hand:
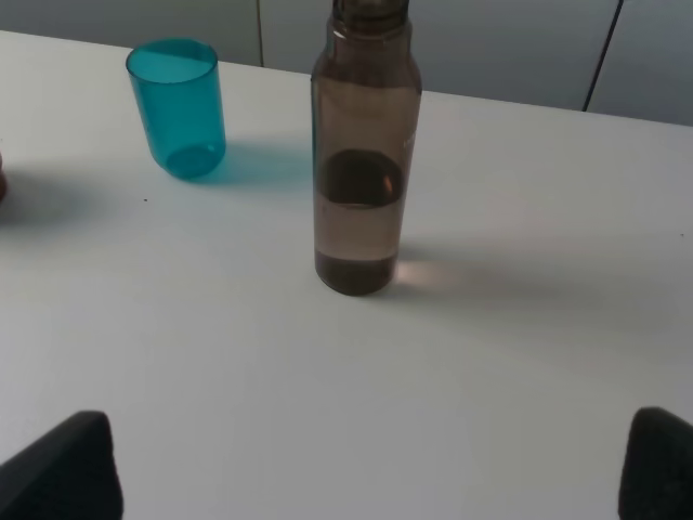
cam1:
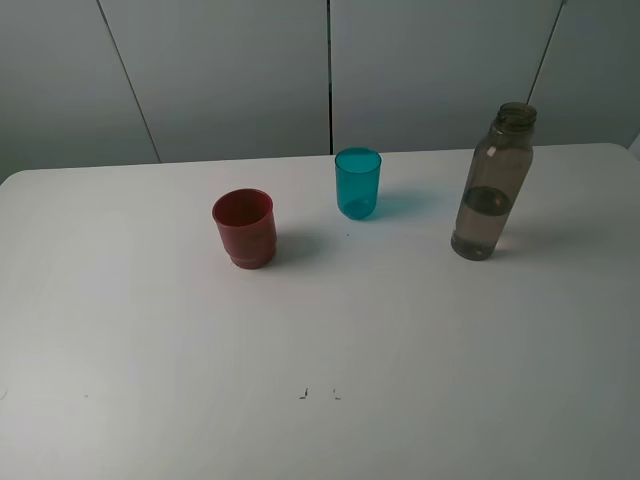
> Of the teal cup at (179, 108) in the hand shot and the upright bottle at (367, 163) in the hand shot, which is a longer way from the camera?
Looks like the teal cup.
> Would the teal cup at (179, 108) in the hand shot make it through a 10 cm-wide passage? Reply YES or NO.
YES
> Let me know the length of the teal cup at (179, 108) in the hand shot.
It measures roughly 11.5 cm.
